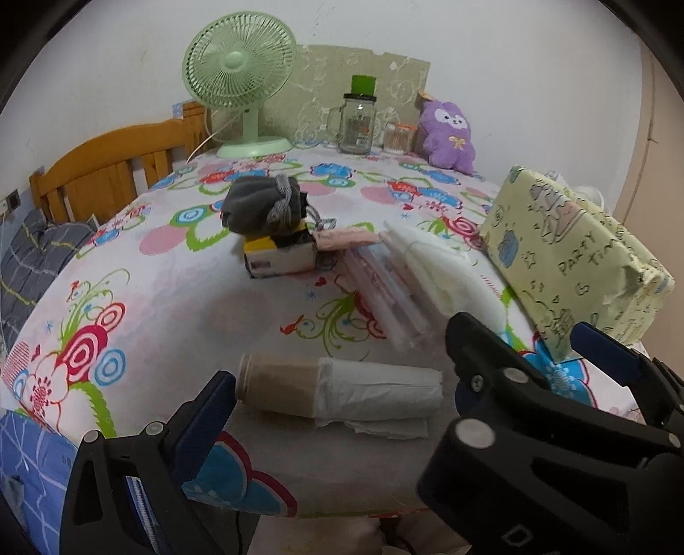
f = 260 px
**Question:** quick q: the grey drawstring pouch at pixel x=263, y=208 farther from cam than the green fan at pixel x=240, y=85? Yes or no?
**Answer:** No.

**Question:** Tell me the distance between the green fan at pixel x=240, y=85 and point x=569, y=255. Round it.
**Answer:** Around 52cm.

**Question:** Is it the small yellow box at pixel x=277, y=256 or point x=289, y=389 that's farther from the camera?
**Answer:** The small yellow box at pixel x=277, y=256.

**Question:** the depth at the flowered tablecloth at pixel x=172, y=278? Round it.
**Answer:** Around 17cm.

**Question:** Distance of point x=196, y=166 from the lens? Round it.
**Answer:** Around 41cm.

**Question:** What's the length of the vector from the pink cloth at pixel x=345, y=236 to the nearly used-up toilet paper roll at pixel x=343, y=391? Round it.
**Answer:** Around 10cm.

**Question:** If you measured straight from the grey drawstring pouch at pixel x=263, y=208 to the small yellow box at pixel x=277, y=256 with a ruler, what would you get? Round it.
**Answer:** Around 3cm.

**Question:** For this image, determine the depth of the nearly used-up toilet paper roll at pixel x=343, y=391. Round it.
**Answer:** Around 10cm.

